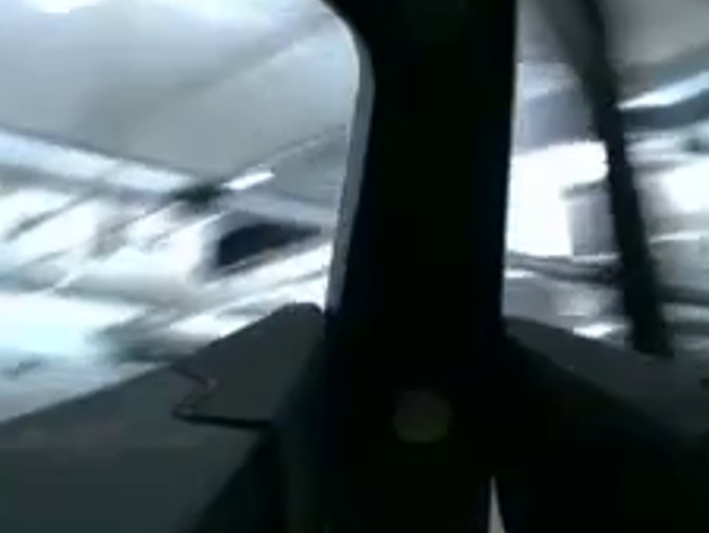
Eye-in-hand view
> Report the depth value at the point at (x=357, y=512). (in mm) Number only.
104
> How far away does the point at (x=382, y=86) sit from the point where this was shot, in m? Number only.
0.096
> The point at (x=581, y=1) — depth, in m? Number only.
0.698
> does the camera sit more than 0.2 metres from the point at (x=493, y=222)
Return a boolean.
false
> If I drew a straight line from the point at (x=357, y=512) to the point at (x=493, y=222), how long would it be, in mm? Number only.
32
